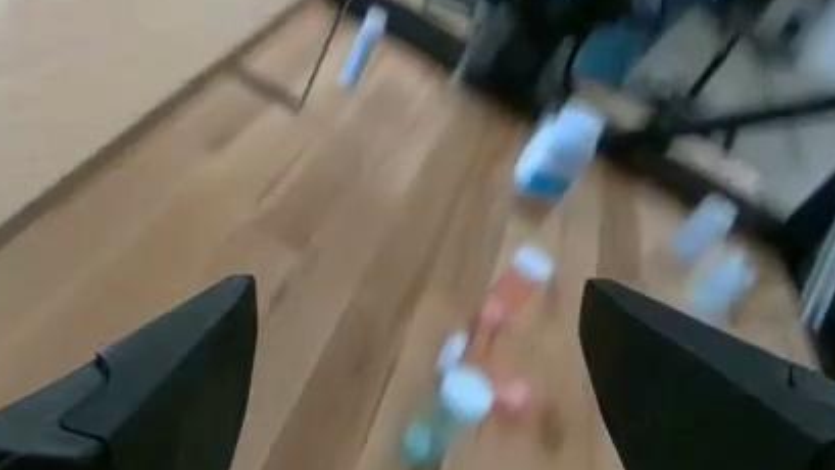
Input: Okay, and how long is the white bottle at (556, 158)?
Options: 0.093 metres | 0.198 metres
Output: 0.093 metres
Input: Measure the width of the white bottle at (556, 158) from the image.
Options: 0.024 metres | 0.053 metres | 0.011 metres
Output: 0.053 metres
